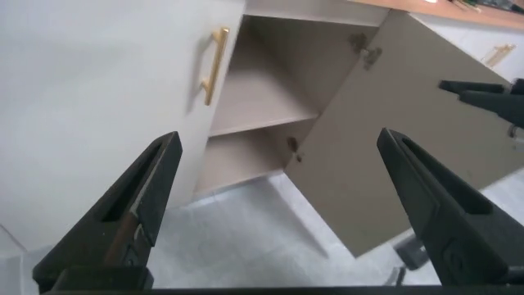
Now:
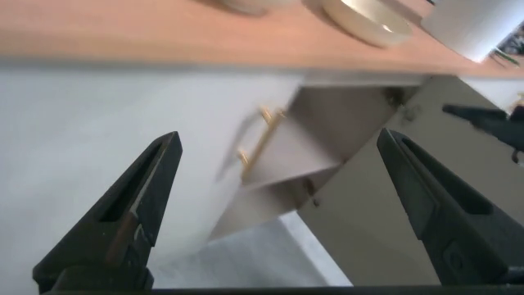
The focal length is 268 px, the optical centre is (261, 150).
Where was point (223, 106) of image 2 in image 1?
[171, 21]
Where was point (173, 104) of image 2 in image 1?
[126, 14]
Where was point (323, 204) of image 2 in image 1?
[306, 159]
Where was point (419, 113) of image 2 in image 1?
[379, 55]
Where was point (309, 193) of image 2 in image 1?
[293, 150]
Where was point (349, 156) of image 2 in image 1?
[324, 107]
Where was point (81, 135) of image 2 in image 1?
[53, 36]
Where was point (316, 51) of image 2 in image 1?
out of view
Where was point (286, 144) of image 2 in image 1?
[264, 98]
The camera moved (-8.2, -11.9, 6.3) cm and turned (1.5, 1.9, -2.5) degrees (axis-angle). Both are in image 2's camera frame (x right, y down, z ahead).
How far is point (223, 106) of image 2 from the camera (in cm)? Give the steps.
In image 1: (171, 21)
Lens distortion: small
Corrected for the turn = (171, 21) rotated by (-1.5, -1.9, 2.5) degrees = (168, 24)
Parallax in y = 24 - 106 = -82 px
Pixels from centre = 24 - 150 = -126 px
Depth = (focal length * move down - pixels from centre * move ahead) / parallax = (268 * (-11.9) - (-126) * 6.3) / (-82) = (-3189.2 - (-793.8)) / (-82) = -2395.4 / (-82) = 29.2 cm
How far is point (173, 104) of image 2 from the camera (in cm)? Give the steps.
In image 1: (126, 14)
Lens distortion: small
Corrected for the turn = (126, 14) rotated by (-1.5, -1.9, 2.5) degrees = (123, 15)
Parallax in y = 15 - 104 = -89 px
Pixels from centre = 15 - 150 = -135 px
Depth = (focal length * move down - pixels from centre * move ahead) / parallax = (268 * (-11.9) - (-135) * 6.3) / (-89) = (-3189.2 - (-850.5)) / (-89) = -2338.7 / (-89) = 26.3 cm
